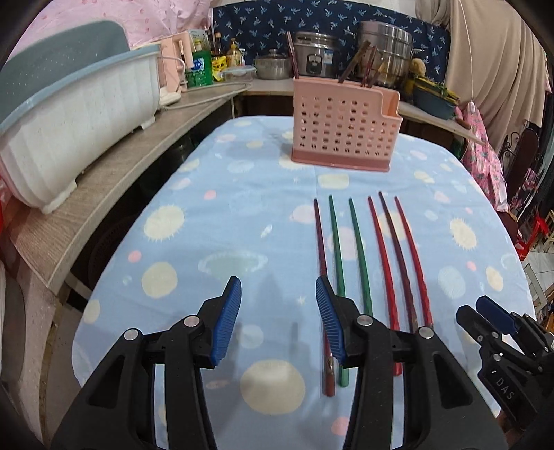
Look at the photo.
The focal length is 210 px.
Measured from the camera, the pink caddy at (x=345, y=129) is 303 mm away.
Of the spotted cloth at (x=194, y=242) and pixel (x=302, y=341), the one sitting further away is the spotted cloth at (x=194, y=242).
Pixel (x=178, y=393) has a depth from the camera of 41 mm.
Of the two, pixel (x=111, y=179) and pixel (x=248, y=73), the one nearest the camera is pixel (x=111, y=179).
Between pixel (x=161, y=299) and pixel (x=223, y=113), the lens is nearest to pixel (x=161, y=299).
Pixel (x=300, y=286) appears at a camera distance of 205 mm.
